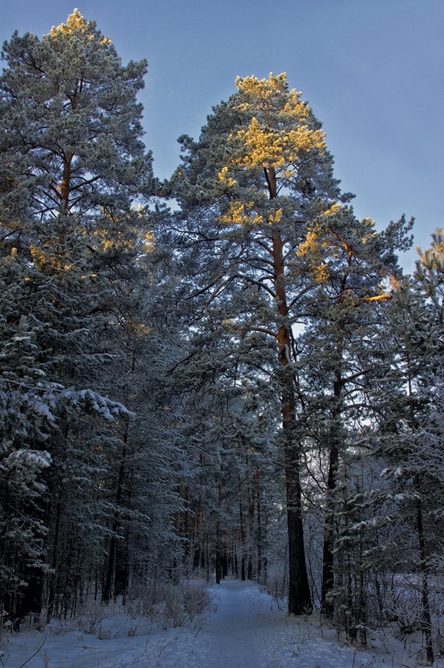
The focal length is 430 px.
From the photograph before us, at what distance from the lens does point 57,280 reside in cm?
947

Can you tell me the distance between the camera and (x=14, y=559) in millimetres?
8594

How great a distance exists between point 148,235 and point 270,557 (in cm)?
2722

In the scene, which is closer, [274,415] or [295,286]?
[274,415]

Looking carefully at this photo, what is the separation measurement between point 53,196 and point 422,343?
33.6 ft

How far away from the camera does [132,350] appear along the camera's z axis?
12.4m

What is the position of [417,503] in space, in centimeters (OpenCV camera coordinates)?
(354, 307, 772)

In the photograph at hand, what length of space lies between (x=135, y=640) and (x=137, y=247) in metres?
11.2

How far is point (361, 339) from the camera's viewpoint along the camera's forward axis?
1106 centimetres

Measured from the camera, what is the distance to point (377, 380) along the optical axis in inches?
338

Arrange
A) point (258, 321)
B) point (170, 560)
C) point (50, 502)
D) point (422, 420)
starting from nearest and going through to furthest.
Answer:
point (422, 420)
point (50, 502)
point (258, 321)
point (170, 560)

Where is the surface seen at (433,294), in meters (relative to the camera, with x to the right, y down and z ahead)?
(4.24, -0.80, 8.55)

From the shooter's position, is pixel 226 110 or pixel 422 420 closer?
pixel 422 420

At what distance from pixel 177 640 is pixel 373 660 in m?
3.85

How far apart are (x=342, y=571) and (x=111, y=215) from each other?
412 inches

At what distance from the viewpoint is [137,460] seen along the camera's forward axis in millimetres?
16750

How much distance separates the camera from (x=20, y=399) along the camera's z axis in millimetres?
4961

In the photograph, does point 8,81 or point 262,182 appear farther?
point 262,182

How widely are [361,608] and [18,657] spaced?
6.49 metres

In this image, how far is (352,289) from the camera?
12680 millimetres

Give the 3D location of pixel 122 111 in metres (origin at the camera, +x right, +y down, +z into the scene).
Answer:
(-3.02, -6.72, 12.88)

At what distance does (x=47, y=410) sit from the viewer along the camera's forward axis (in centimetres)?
471

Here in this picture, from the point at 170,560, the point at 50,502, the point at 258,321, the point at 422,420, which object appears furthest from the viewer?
the point at 170,560
